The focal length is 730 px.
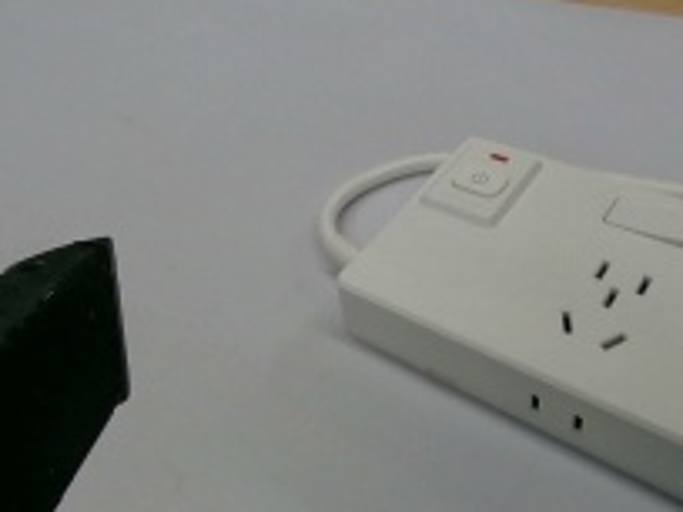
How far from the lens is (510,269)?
0.222 meters

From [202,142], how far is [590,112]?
175mm

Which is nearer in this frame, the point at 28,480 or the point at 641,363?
the point at 28,480

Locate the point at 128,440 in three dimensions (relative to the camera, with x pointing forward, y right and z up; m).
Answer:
(0.229, -0.065, -0.056)

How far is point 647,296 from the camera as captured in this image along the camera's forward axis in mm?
206

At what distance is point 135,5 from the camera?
0.455 metres

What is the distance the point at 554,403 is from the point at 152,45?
1.034ft

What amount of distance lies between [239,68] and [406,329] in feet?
0.701

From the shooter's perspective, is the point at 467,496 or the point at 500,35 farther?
the point at 500,35

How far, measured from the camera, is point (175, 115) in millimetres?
356

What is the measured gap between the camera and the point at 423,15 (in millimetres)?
394

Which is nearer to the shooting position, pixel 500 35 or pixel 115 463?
pixel 115 463

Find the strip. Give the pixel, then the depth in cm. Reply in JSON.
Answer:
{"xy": [627, 302], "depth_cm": 20.6}

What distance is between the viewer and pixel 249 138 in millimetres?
334

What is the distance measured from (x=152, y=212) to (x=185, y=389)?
95 millimetres

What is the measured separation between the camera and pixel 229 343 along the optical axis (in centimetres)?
25.0

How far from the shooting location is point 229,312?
0.260 meters

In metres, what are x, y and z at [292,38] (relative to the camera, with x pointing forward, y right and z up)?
(0.396, -0.026, 0.120)
